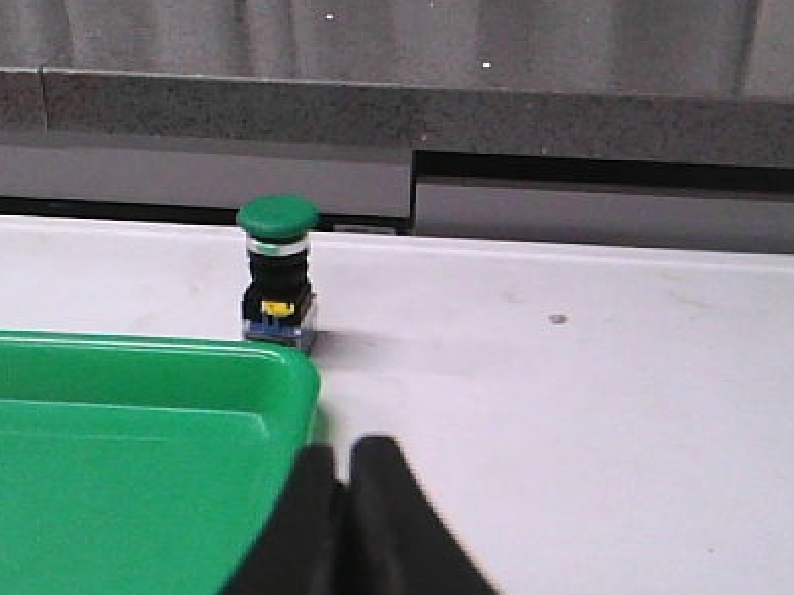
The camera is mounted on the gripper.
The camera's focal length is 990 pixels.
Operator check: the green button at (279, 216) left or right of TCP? I'd say left.
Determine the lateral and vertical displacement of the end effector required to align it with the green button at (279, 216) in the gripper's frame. Move the gripper 1.2 in left and 3.0 in down.
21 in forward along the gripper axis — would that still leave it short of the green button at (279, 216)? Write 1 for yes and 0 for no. 0
